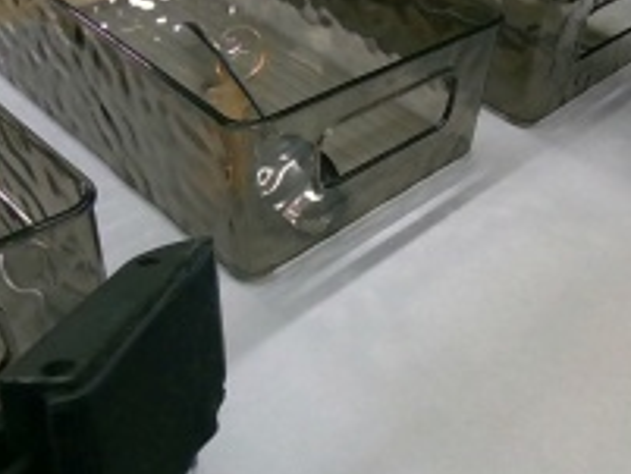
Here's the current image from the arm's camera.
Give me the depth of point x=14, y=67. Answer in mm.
363 mm
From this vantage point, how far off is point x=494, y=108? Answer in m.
0.381 m
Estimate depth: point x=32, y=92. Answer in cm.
36.0 cm
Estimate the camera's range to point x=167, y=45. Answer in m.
0.415 m
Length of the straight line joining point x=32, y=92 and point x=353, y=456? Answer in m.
0.247 m
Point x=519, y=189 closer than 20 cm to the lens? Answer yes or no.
no
